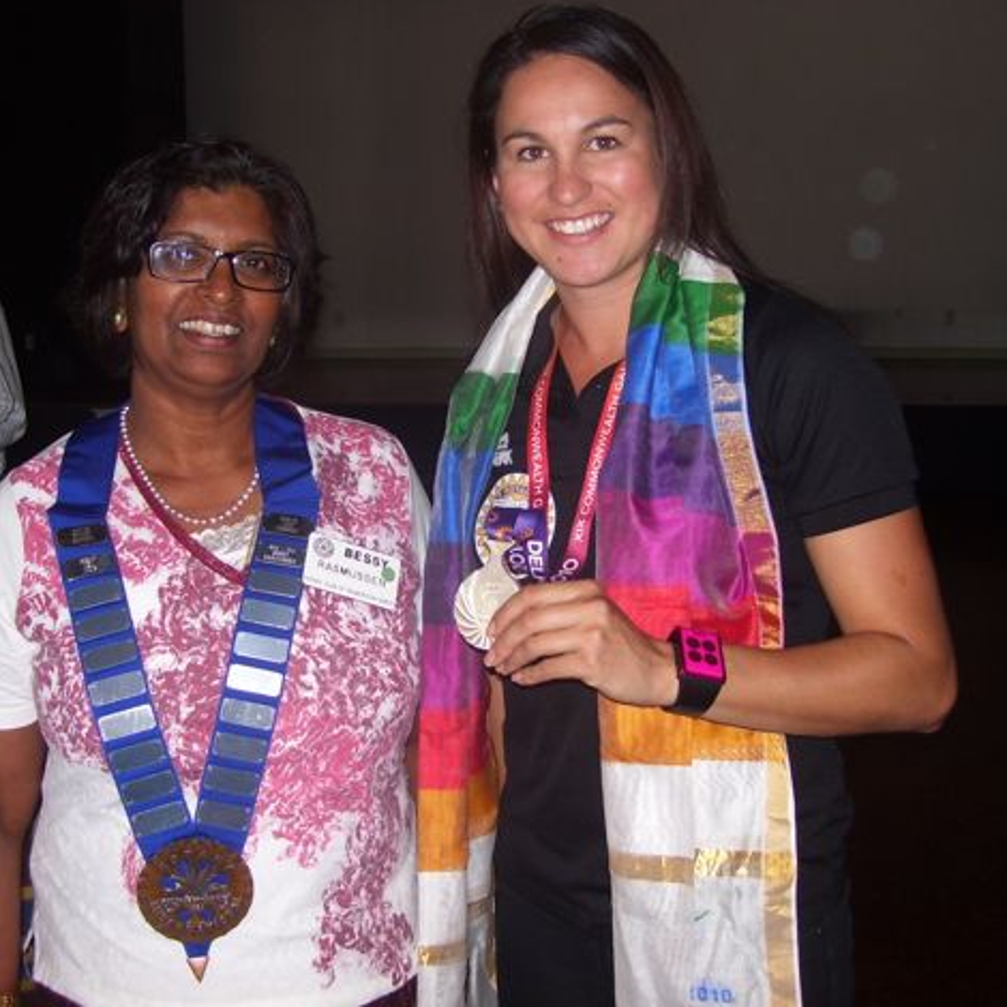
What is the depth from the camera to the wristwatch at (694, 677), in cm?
112.0
